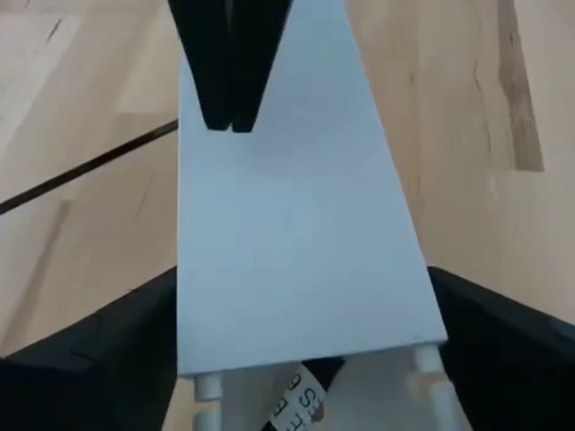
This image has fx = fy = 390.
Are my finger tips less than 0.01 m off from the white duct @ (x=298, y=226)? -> no
